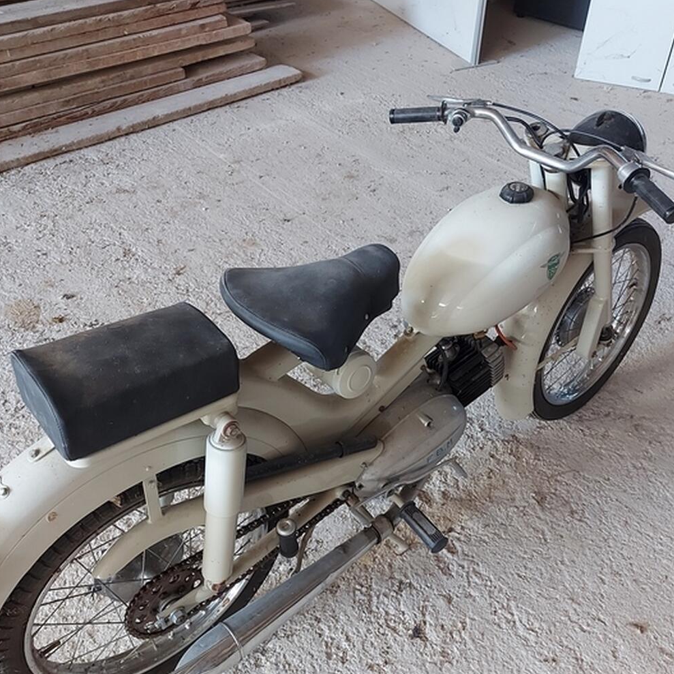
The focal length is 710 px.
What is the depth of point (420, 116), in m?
1.409
